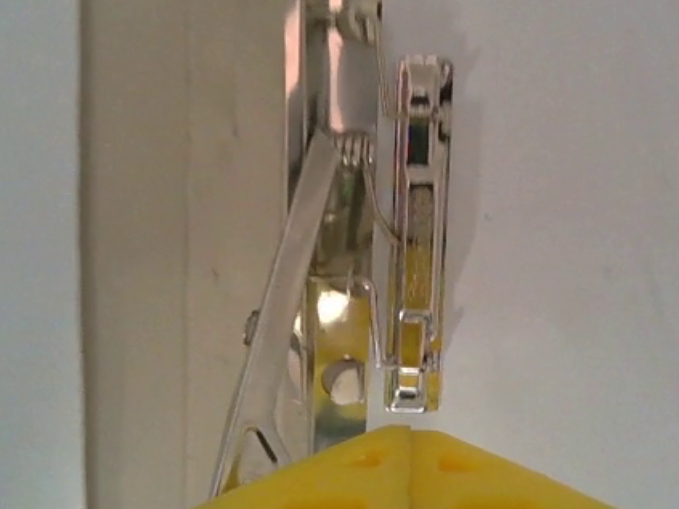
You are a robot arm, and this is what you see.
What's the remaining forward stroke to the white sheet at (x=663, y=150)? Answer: 5.5 centimetres.
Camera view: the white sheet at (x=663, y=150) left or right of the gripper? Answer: Right.
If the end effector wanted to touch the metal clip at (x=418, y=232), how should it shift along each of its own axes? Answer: Right: 0.1 centimetres, then up: 1.6 centimetres, then forward: 4.5 centimetres.
